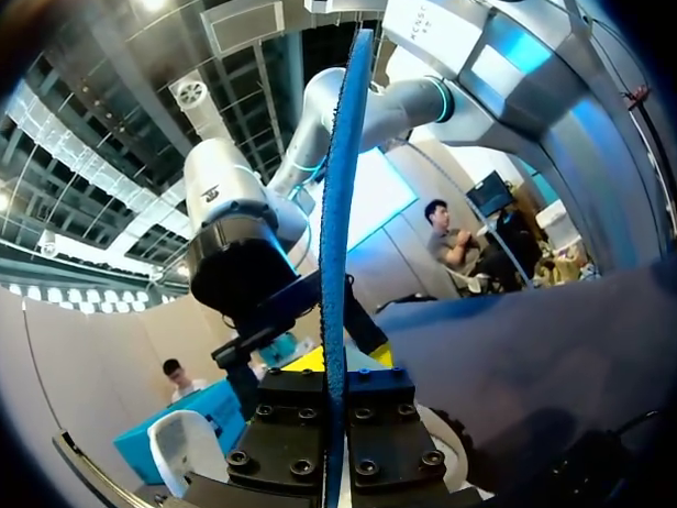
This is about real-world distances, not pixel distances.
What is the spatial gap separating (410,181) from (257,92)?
383.8cm

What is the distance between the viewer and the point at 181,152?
145.24 inches

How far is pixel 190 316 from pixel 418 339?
2.713m

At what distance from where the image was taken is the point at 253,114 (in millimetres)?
4210

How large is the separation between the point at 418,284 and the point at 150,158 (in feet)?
17.451

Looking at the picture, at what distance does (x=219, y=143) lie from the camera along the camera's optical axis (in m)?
0.262

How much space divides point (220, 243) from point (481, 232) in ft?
8.644

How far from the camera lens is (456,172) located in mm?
2502

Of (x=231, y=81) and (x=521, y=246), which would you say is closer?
(x=521, y=246)

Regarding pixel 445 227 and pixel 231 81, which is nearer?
pixel 445 227

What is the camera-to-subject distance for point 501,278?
1394mm

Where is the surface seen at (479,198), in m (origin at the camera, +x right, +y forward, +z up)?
(1.501, 2.098, 0.594)

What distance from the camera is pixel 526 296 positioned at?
0.275m

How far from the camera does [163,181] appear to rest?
3.903 metres

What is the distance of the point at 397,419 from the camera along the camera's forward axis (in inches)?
2.37

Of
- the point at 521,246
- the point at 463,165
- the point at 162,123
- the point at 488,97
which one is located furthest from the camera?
the point at 162,123

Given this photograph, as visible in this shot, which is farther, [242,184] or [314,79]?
[314,79]

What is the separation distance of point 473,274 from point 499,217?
69.2cm

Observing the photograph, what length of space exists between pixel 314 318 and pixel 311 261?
60.0cm

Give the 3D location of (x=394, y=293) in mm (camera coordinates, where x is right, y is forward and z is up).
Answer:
(528, 2147, -370)

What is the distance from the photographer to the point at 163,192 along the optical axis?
12.367ft

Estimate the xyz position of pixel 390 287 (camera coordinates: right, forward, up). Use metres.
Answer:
(0.495, 2.155, -0.317)

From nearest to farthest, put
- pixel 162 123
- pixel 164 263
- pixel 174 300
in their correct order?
pixel 174 300, pixel 162 123, pixel 164 263
